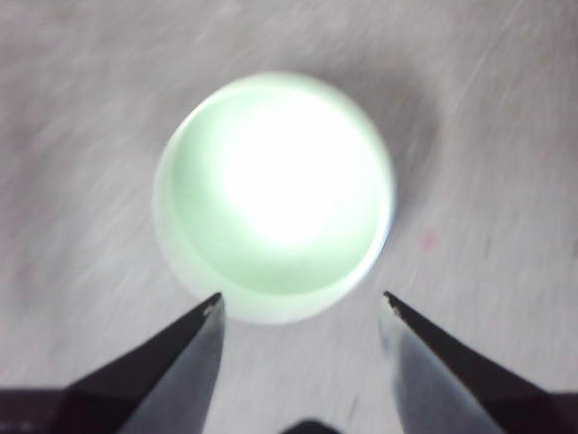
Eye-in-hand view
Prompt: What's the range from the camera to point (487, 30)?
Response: 30.0 cm

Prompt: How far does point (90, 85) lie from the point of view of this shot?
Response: 39.7 cm

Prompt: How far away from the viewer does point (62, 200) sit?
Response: 40.1 cm

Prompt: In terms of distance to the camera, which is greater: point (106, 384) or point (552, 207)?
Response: Point (552, 207)

